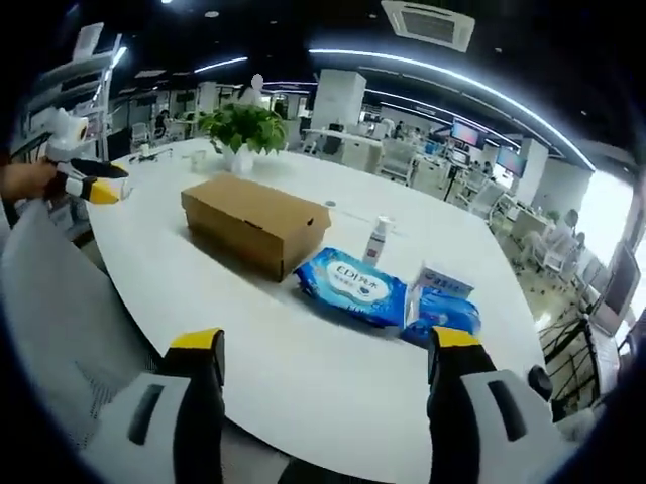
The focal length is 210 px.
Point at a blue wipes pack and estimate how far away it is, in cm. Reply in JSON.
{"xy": [337, 279], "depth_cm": 33.5}
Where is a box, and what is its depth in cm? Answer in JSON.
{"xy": [265, 226], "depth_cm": 32.6}
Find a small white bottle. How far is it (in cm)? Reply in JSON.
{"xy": [378, 237], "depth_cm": 37.0}
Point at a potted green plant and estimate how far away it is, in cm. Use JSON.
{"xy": [247, 130], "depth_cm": 70.3}
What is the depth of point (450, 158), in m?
2.743
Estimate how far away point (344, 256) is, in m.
0.391
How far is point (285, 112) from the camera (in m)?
5.273
